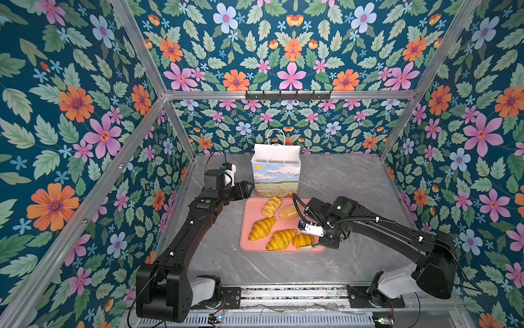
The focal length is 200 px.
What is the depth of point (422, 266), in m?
0.444
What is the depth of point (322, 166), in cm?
118.2
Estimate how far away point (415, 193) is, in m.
0.991
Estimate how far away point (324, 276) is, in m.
0.812
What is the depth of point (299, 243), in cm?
85.0
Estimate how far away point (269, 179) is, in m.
0.918
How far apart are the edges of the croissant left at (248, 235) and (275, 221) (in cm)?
13.6
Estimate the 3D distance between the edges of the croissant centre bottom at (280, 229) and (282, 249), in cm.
8.3
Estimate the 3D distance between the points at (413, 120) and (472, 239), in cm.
57.9
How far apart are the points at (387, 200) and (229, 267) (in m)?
0.836
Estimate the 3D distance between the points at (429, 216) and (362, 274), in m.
0.418
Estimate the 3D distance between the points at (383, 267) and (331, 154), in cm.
67.8
